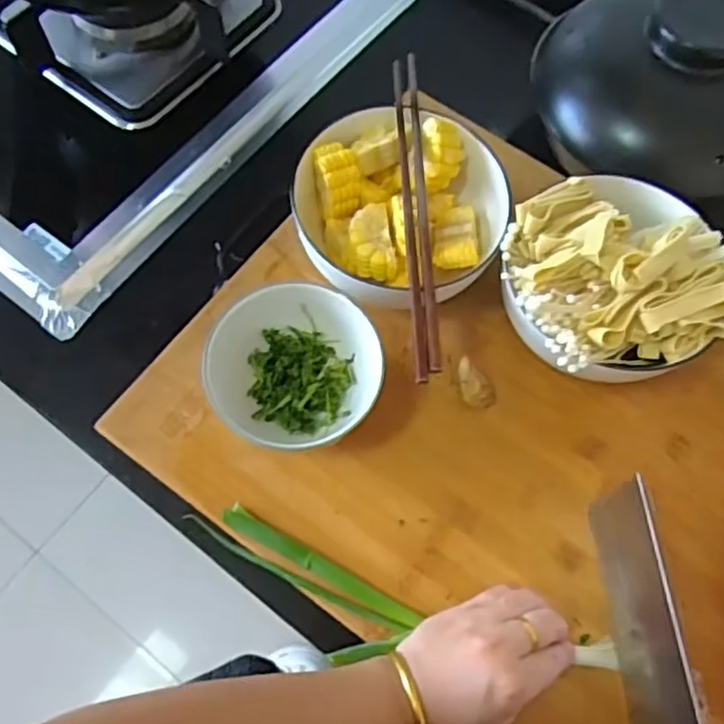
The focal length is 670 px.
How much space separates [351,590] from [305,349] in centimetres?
16.3

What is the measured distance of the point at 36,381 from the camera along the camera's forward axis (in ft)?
1.63

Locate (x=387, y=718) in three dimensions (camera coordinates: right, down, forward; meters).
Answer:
(0.014, 0.191, 0.359)

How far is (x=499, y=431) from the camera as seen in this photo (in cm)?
47.5

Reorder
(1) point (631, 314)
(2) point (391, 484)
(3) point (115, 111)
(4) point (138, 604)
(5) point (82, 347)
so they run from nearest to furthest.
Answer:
(1) point (631, 314) → (2) point (391, 484) → (5) point (82, 347) → (3) point (115, 111) → (4) point (138, 604)

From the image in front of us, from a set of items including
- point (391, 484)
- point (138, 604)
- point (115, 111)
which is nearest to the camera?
point (391, 484)

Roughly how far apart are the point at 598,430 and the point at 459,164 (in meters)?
0.22

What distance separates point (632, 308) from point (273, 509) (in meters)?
0.27

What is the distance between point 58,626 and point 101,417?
0.92m

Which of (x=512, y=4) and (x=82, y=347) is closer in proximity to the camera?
(x=82, y=347)

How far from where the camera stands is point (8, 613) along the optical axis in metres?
1.14

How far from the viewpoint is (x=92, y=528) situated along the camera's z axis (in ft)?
4.15

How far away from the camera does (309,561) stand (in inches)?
16.83

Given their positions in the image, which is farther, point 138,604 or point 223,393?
point 138,604

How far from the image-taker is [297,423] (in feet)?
1.48

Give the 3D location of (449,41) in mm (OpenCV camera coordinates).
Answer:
(86, -314, 655)

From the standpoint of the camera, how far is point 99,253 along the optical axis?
532 mm

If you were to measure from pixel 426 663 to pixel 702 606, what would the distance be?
0.19 m

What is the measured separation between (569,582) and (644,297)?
0.19 metres

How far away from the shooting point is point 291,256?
52.2cm

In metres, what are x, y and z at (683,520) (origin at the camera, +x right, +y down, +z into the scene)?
(0.218, 0.107, 0.454)

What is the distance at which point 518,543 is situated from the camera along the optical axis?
1.477 ft

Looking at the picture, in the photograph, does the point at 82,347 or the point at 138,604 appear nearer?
the point at 82,347
